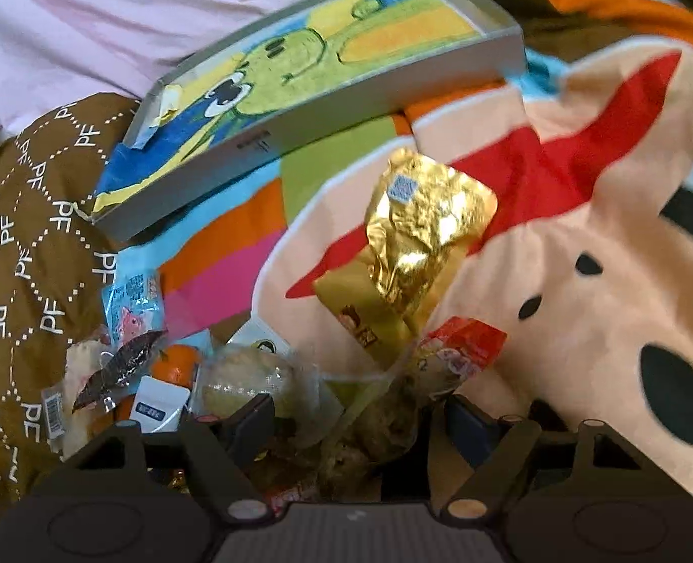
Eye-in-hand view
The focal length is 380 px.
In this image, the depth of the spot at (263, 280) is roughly 8.6 inches.
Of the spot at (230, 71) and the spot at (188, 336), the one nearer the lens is the spot at (188, 336).
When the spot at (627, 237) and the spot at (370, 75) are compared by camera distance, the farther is the spot at (370, 75).
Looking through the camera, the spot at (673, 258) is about 4.2 inches away.
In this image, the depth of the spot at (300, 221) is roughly 8.6 inches.
